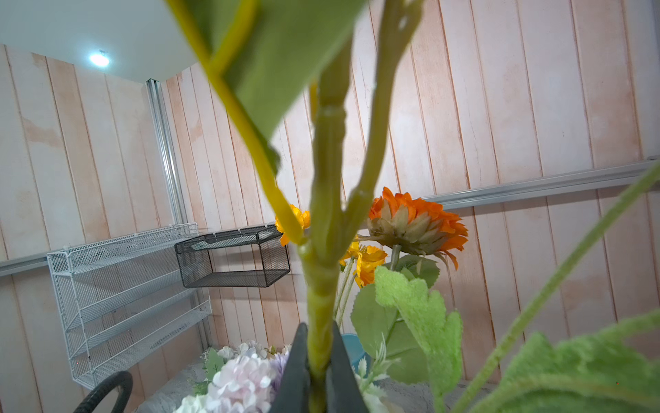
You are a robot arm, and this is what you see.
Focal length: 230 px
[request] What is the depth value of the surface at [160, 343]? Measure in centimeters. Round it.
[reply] Its depth is about 67 cm.
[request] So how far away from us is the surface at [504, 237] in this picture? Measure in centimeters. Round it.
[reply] 48 cm or so.
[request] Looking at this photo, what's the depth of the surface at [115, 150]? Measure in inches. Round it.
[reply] Depth: 29 in.
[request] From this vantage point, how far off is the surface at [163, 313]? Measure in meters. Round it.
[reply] Somewhere near 0.75 m.
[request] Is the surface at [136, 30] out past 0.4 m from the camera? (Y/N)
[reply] Y
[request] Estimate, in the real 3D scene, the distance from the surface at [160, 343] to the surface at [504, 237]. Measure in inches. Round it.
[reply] Best guess: 36 in.
